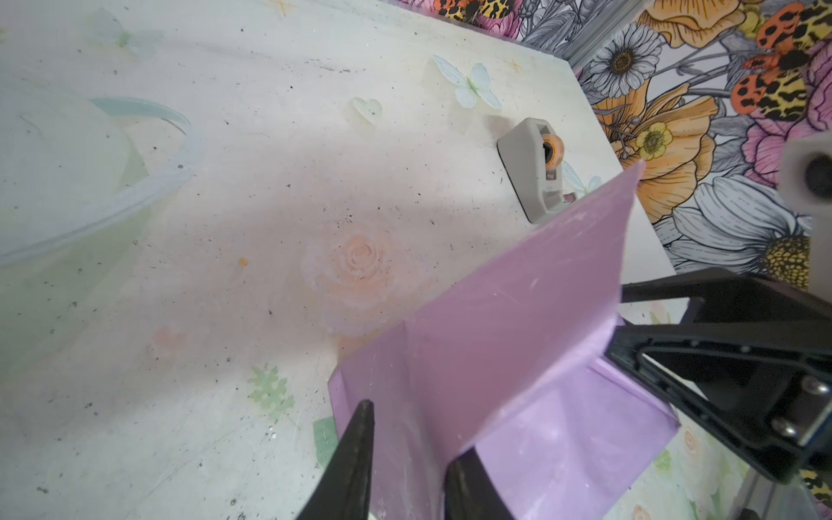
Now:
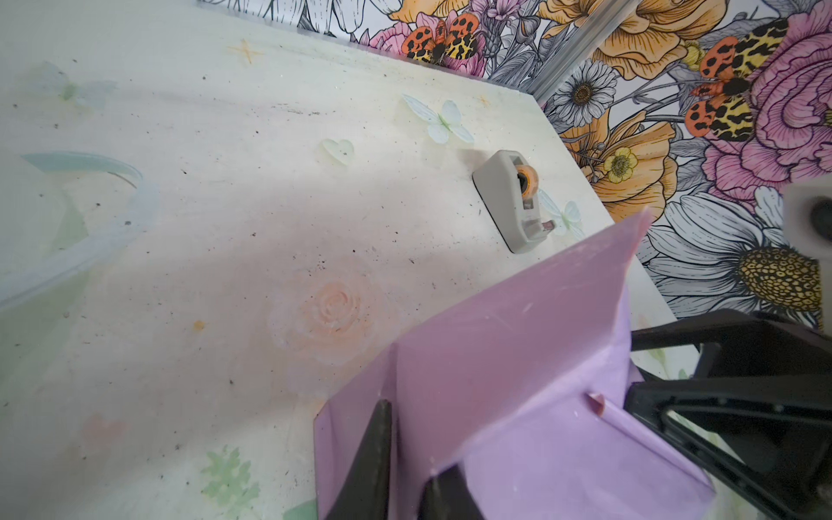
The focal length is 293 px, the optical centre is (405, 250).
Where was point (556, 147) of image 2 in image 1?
[586, 119]
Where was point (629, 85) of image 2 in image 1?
[675, 54]
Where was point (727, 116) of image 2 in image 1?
[778, 93]
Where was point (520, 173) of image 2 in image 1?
[546, 143]
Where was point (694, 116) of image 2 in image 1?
[742, 91]
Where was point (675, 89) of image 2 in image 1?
[725, 60]
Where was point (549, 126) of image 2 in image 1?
[582, 96]
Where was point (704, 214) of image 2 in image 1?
[737, 197]
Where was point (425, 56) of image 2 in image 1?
[458, 14]
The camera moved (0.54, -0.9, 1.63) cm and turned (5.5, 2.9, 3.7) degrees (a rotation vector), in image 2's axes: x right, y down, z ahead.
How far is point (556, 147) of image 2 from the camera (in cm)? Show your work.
Match in image 1: (586, 119)
Lens distortion: small
With the camera's turn undone = (586, 119) rotated by (-5.5, -2.9, -3.7) degrees = (553, 144)
Disparity in x = 553 - 556 = -3 px, too small to triangulate
Estimated depth: about 58.5 cm
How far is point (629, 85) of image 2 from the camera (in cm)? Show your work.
Match in image 1: (675, 54)
Lens distortion: small, but non-square pixels can throw off triangulation
Estimated depth: about 57.0 cm
